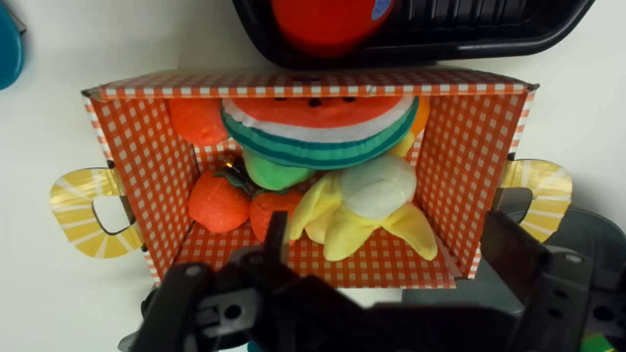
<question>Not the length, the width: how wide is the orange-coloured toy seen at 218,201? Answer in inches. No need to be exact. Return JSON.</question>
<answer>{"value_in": 2}</answer>
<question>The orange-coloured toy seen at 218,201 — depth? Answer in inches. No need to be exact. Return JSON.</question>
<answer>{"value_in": 12}</answer>
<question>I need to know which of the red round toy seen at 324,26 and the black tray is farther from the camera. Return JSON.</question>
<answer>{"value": "black tray"}</answer>
